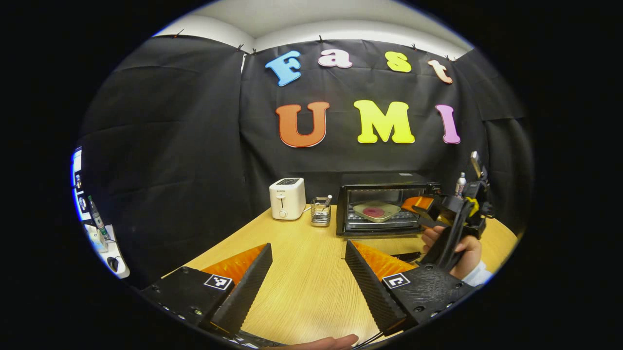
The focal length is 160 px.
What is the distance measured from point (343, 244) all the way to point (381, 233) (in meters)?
0.13

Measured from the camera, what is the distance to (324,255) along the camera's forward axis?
35.8 cm

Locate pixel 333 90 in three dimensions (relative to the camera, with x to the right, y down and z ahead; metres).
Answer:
(0.138, -0.566, 0.747)

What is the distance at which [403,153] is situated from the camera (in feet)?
2.27

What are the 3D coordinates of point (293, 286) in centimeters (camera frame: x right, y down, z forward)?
(-3.3, 25.8, 25.0)

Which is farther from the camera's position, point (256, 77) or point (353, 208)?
point (256, 77)

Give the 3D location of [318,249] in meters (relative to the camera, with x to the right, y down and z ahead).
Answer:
(0.026, 0.225, 0.390)

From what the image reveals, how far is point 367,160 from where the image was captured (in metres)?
0.74

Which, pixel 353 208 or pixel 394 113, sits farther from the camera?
pixel 394 113

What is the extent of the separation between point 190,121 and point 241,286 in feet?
2.66

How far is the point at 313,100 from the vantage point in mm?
777

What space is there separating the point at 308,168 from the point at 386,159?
411 mm

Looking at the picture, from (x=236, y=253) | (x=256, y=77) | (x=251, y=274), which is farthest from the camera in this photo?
(x=256, y=77)

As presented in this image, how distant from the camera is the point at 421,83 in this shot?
24.75 inches

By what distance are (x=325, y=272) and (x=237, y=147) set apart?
78.6 centimetres

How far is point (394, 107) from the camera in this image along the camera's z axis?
681 millimetres

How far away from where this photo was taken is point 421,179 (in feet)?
1.37

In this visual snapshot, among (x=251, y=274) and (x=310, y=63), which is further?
(x=310, y=63)

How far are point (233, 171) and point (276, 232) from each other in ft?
1.58

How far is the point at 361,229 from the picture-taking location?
43.2 cm

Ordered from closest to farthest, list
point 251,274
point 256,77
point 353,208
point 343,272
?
point 251,274 < point 343,272 < point 353,208 < point 256,77

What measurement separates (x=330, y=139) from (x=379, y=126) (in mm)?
277

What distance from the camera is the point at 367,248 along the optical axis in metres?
0.12
